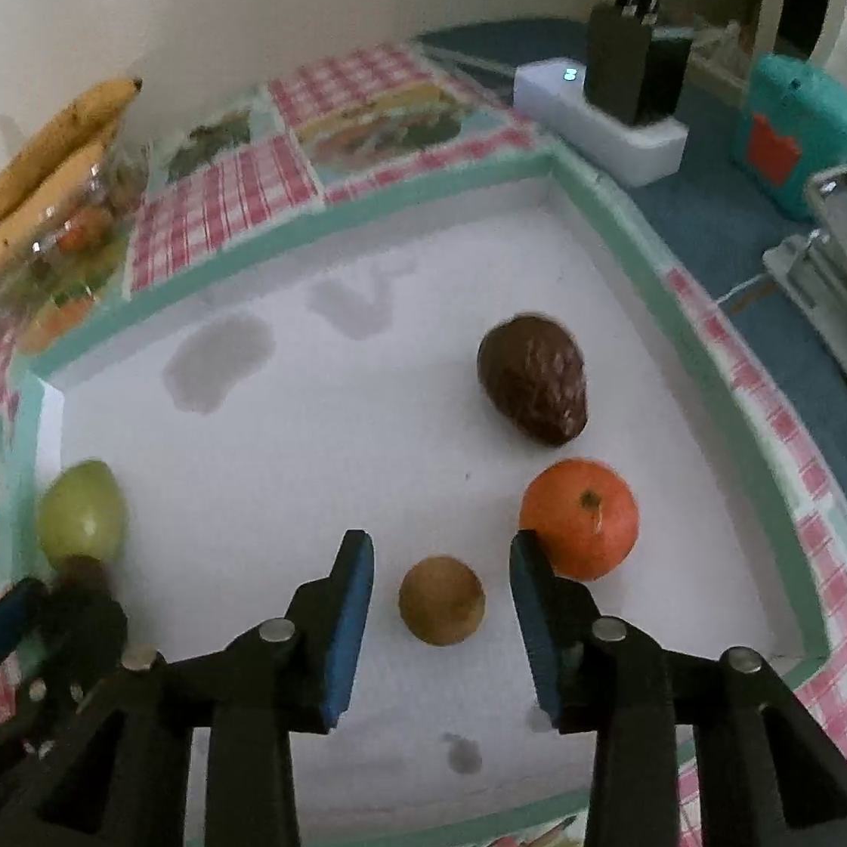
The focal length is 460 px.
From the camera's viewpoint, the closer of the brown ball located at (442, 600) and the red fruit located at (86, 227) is the brown ball.
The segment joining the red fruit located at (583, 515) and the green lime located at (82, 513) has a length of 180 mm.
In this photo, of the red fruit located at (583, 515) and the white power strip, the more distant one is the white power strip.
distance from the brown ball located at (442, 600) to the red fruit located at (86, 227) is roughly 348 mm
